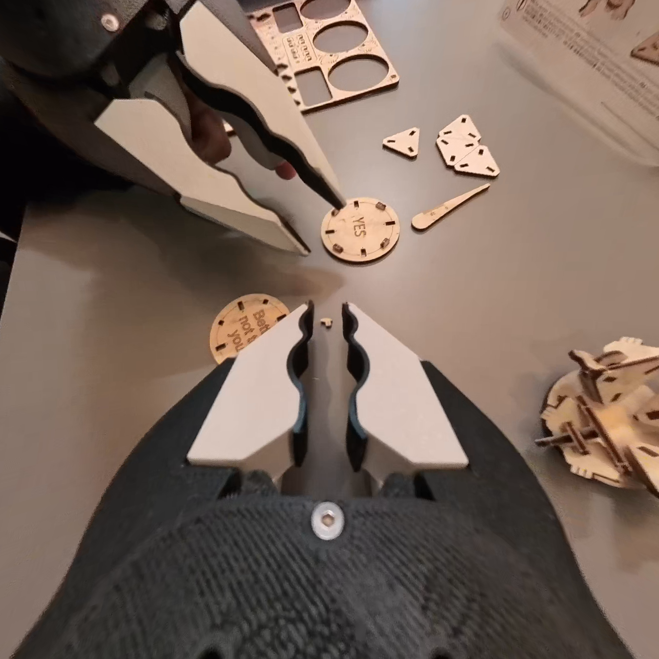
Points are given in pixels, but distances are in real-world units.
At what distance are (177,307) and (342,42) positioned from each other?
11.74 inches

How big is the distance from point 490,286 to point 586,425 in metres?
0.083

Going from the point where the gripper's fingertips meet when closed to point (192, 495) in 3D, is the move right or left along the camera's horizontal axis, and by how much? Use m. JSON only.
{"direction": "left", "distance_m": 0.028}

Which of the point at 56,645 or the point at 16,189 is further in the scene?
the point at 16,189

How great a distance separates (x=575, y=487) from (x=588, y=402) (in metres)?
0.039

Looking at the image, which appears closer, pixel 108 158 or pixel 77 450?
pixel 108 158

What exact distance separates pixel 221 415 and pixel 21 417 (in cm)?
18.9

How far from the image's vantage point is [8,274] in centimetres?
22.0

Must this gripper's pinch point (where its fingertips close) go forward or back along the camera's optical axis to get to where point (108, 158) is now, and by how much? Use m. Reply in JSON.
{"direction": "back", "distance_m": 0.036}

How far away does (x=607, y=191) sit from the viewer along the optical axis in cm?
17.8

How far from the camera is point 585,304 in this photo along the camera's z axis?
6.08 inches

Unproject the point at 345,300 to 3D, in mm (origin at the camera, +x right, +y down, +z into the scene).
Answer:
(10, -18, 172)

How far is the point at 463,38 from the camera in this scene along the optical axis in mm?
249

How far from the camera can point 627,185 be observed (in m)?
0.177

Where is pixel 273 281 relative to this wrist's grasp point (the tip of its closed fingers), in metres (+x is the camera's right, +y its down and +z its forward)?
(-0.037, -0.018, 0.031)

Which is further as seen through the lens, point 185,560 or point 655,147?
point 655,147

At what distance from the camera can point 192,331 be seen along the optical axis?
177 mm

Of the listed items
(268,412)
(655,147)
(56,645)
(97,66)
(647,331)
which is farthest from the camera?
(655,147)

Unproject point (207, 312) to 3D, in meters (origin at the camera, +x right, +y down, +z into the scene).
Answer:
(-0.080, -0.011, 0.181)

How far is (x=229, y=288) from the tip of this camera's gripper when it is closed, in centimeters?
7.6

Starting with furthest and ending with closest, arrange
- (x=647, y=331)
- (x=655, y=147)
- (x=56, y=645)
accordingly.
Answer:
(x=655, y=147) > (x=647, y=331) > (x=56, y=645)

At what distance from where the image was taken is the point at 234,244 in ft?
0.648

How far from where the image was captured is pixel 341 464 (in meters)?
0.141

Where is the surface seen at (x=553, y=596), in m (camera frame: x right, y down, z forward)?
(0.034, 0.040, 0.042)

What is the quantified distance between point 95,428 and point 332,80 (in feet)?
1.073

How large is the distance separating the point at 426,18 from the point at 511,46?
3.53 inches

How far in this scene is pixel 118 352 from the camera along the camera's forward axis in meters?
0.178
